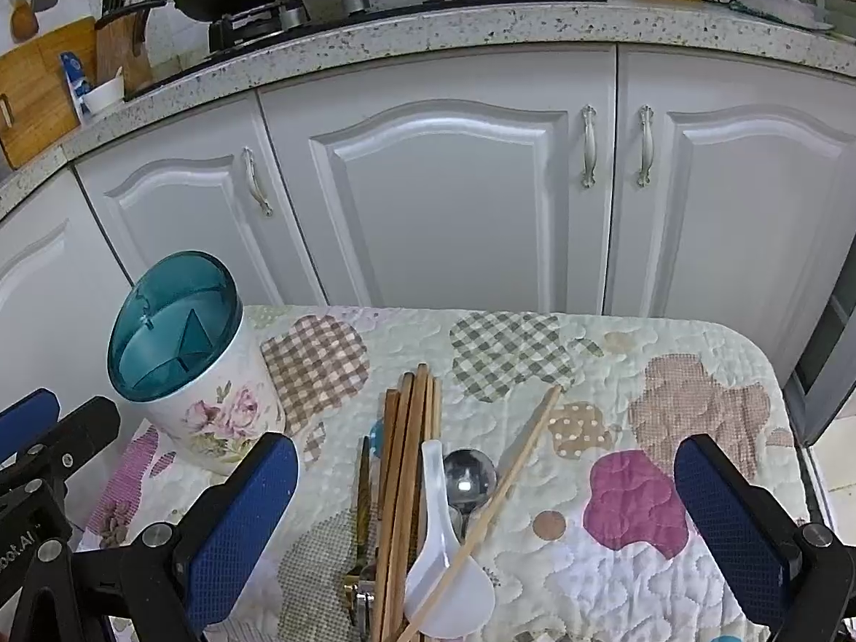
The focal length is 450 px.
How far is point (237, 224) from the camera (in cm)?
60.4
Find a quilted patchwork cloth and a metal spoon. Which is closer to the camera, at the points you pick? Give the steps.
Quilted patchwork cloth: at (614, 624), depth ≈ 20.5 cm
Metal spoon: at (473, 479), depth ≈ 27.3 cm
Comparison: 20.5 < 27.3
Closer to the camera: quilted patchwork cloth
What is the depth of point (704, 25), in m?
0.364
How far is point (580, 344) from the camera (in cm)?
37.0
